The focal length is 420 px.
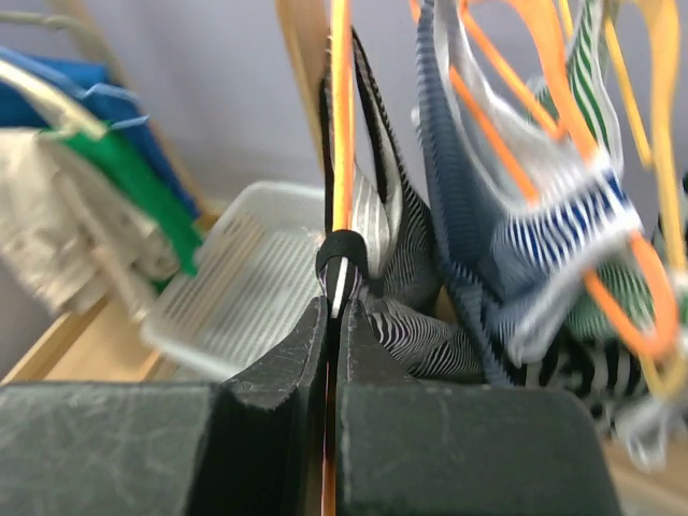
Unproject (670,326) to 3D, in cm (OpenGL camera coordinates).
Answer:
(17.4, -3.8, -22.8)

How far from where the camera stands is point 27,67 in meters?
0.388

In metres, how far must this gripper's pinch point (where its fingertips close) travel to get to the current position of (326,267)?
0.015

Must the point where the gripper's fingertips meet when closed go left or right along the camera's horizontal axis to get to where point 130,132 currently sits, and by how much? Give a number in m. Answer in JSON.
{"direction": "left", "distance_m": 0.255}

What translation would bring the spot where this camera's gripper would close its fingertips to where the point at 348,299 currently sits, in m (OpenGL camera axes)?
(0.004, 0.004, 0.009)

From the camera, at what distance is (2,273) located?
68.7 cm

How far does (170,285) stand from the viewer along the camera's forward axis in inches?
26.02

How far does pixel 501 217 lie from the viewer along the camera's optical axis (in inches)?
14.35

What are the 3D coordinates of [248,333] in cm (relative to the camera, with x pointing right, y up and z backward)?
(-17.2, -13.0, -70.5)

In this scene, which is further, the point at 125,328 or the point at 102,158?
the point at 125,328

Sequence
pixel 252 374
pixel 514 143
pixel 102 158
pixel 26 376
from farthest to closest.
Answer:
pixel 26 376 → pixel 102 158 → pixel 514 143 → pixel 252 374

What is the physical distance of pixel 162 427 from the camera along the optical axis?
32 mm

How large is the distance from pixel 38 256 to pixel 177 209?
0.185 metres

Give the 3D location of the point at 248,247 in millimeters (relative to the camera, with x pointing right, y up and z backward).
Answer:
(-195, 16, -798)

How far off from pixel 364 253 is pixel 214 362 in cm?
47.7

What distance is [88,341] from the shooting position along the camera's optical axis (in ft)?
2.468

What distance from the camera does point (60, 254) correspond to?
1.740ft

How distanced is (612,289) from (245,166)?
697 millimetres

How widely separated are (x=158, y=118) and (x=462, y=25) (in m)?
0.638

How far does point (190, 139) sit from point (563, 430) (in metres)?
0.879

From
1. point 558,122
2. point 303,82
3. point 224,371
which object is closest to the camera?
point 558,122

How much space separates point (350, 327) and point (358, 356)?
2.0 cm

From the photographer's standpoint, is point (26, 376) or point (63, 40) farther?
point (26, 376)

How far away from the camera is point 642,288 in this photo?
0.789 feet

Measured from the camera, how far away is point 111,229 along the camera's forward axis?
522mm

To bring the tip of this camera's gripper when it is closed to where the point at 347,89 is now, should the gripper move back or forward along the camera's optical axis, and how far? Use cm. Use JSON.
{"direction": "forward", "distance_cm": 2.4}
